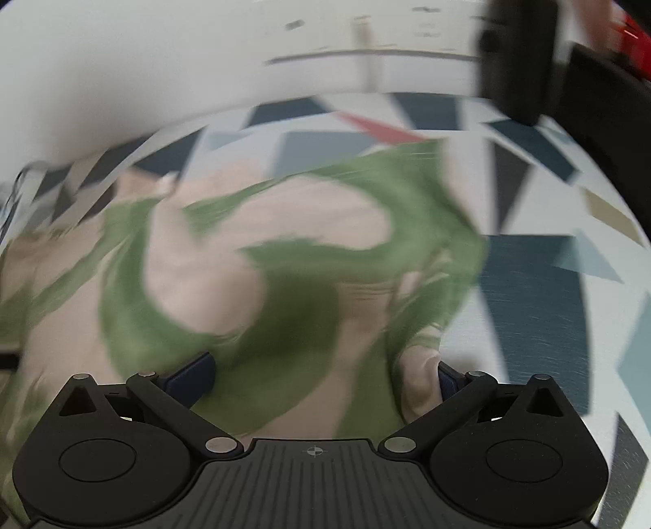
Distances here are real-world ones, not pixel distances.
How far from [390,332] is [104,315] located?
195 mm

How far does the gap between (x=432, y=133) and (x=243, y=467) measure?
32.8cm

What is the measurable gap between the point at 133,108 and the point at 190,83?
106mm

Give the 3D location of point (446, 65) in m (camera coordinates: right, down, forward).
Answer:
(0.187, -0.301, 0.311)

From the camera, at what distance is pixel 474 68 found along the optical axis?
306mm

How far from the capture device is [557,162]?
0.786 ft

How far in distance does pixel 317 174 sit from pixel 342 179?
2.1cm

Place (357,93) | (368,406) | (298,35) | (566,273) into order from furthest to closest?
(357,93) → (298,35) → (566,273) → (368,406)

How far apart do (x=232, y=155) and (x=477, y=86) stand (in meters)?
0.361

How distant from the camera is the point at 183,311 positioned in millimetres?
181

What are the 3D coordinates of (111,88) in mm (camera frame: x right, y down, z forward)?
(-306, -302, 326)

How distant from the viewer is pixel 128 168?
32.6 cm

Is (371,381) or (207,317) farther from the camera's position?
(207,317)

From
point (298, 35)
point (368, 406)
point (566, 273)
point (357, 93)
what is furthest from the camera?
point (357, 93)

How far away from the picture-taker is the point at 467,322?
16.1cm

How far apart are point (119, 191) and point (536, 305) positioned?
377 mm

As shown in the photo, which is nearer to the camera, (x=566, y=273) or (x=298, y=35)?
(x=566, y=273)

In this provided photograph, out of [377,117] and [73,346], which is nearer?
[73,346]

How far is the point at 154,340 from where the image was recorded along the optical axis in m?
0.172

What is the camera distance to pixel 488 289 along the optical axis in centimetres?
17.2

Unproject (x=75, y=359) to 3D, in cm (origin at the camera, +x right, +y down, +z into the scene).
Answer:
(-17.2, 5.5, 17.1)

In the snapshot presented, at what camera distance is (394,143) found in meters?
0.270

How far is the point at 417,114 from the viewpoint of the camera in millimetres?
303
